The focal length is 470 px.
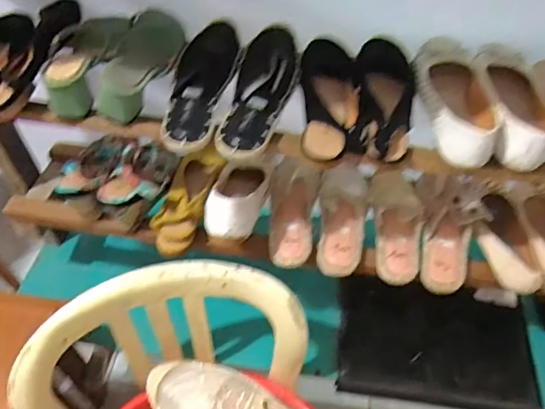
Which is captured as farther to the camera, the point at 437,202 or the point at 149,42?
the point at 437,202

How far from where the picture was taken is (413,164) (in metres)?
0.612

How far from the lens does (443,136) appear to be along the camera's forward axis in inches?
22.60

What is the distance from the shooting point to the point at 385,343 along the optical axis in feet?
3.176

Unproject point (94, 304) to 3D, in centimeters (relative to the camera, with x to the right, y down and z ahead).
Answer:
(-25.3, 14.3, 66.3)

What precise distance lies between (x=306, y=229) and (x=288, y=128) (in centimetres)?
21.1

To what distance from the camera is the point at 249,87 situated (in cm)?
61.8

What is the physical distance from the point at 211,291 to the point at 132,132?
0.865 ft

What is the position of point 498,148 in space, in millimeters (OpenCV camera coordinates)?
(280, -69, 578)

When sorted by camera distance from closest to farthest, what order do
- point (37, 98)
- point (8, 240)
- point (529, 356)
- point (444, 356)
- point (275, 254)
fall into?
point (37, 98) → point (275, 254) → point (529, 356) → point (444, 356) → point (8, 240)

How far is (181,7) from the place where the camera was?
104.9 cm

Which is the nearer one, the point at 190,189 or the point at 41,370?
the point at 41,370

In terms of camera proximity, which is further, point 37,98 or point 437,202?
point 437,202

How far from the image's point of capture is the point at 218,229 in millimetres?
665

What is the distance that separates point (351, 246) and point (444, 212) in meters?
0.160

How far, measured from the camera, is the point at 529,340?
35.46 inches

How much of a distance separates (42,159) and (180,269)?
0.400 m

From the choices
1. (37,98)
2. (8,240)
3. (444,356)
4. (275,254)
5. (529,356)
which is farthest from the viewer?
(8,240)

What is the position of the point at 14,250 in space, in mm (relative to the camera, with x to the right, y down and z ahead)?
(-853, 153, 1534)

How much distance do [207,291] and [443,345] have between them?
1.877 feet

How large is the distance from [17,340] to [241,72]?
0.535 metres

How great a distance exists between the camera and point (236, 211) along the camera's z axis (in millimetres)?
662

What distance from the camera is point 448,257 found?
0.753 m
